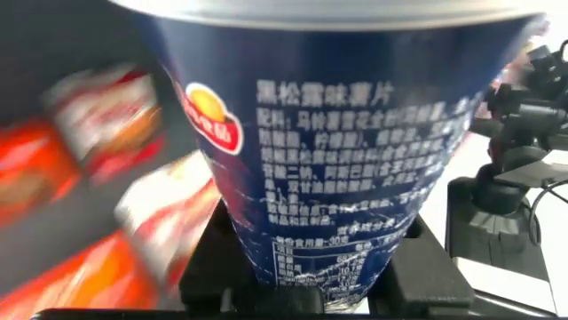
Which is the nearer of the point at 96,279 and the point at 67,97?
the point at 96,279

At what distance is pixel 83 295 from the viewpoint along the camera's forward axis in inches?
9.41

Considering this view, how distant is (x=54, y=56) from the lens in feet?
1.156

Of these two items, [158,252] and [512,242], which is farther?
[512,242]

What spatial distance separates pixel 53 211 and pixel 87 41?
0.228 meters

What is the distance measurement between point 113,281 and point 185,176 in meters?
0.108

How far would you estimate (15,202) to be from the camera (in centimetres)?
36.2

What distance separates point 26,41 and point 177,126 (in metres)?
0.249

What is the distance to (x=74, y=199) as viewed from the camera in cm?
41.4

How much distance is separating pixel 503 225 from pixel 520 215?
3.7 cm

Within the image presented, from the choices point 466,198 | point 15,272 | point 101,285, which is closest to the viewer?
point 101,285

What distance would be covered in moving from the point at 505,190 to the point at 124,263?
48.6cm

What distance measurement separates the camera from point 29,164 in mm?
356

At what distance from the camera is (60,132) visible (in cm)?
37.7

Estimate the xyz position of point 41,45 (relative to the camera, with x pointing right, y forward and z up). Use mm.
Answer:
(-274, 338, 132)

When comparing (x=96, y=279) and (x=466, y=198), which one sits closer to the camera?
(x=96, y=279)

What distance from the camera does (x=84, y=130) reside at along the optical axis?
1.223ft

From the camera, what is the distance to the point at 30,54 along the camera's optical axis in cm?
33.5

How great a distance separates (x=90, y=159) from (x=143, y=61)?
0.161 meters

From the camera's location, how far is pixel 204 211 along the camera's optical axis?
30.7 cm

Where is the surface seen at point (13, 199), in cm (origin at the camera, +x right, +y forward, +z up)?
(-32.5, 35.9, -4.7)

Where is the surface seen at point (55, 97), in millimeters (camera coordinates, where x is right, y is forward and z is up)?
(-286, 374, 81)

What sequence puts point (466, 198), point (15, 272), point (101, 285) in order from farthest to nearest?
1. point (466, 198)
2. point (15, 272)
3. point (101, 285)
